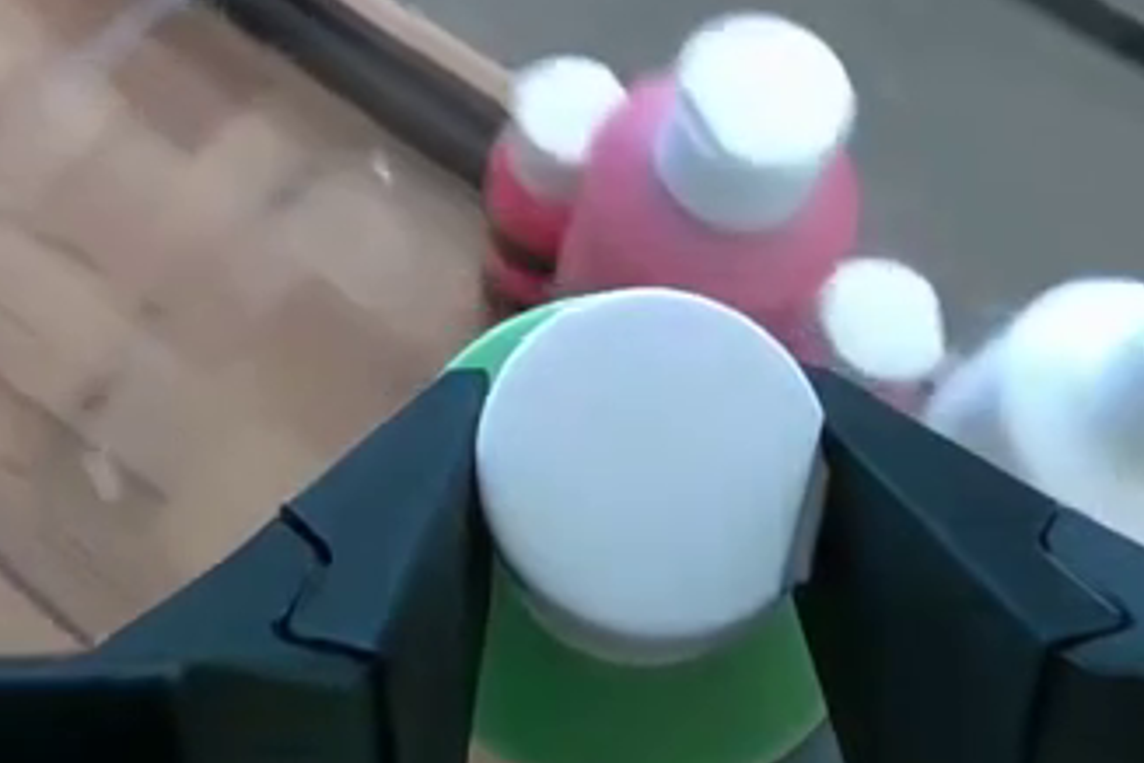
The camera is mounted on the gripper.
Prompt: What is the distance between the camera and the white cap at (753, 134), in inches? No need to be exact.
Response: It's about 7 in away.

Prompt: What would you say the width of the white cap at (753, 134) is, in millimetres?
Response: About 26 mm across.

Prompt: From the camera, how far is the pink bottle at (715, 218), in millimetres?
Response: 189 mm from the camera.

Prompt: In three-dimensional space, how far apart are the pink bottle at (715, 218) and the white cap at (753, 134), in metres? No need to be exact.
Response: I'd say 0.02 m.

